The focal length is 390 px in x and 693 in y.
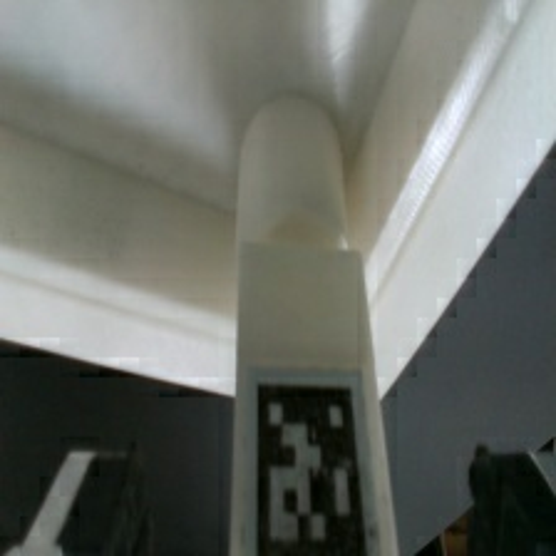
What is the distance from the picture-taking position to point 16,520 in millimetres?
277

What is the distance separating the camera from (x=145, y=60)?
112 millimetres

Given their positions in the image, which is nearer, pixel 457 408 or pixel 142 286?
pixel 142 286

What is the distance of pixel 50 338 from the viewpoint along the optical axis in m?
0.130

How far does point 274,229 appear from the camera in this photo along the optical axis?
10.2 cm

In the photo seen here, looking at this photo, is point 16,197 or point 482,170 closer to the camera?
point 482,170

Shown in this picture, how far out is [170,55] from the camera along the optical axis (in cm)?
11.2

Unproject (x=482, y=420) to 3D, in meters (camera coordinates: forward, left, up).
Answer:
(0.222, -0.113, -0.047)

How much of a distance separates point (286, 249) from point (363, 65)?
42 millimetres

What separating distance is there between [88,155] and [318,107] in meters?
0.075

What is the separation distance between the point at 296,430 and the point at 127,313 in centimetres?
6.9

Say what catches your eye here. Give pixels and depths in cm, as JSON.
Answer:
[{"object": "leg", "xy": [294, 497], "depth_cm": 7.4}]

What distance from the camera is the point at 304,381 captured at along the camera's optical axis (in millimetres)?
83

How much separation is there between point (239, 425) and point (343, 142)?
6.8cm

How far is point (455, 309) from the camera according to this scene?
173mm

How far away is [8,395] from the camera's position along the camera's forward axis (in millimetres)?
199

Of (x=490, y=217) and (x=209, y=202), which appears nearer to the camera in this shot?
(x=490, y=217)

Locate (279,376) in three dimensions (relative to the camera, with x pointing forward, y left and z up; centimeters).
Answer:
(8.3, 0.1, -1.2)
